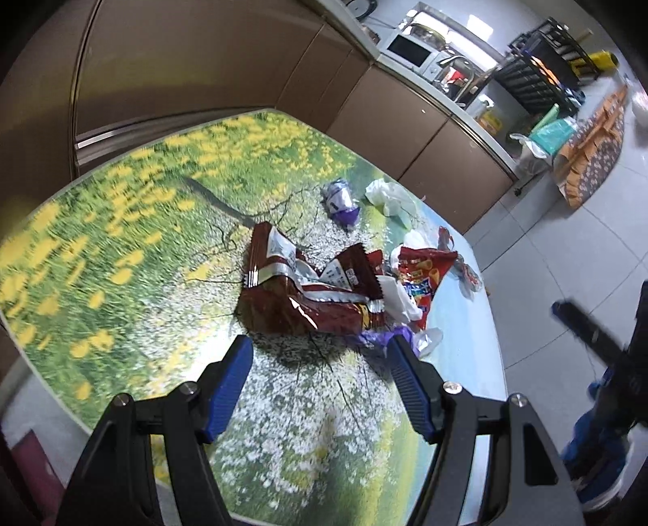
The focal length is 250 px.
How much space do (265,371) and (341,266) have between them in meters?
0.097

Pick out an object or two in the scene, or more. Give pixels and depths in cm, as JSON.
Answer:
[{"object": "brown bag", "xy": [307, 299], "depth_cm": 15.8}]

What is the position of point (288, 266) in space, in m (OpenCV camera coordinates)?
(-0.021, -0.005, 0.166)

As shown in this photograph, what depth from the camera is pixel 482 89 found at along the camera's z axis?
1.034m

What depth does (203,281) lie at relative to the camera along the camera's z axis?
16.0cm

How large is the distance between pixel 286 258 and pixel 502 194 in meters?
1.276

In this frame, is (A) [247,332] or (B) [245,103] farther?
(B) [245,103]

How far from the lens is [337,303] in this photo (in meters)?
0.172

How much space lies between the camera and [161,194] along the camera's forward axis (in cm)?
18.4

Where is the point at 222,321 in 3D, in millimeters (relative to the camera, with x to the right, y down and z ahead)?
(-64, 32, 150)

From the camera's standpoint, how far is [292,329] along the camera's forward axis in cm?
14.8

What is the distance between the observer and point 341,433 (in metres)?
0.139

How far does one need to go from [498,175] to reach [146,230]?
133.3 centimetres

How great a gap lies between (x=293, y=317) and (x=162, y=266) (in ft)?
0.327

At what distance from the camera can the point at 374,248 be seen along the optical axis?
0.296 meters

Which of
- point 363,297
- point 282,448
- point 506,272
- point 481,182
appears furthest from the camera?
point 481,182

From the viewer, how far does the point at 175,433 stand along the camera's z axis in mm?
50

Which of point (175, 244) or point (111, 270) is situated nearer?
point (111, 270)
